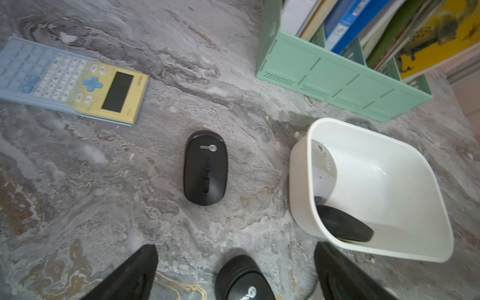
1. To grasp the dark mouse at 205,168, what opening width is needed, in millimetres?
54
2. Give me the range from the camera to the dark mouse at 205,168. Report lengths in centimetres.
21
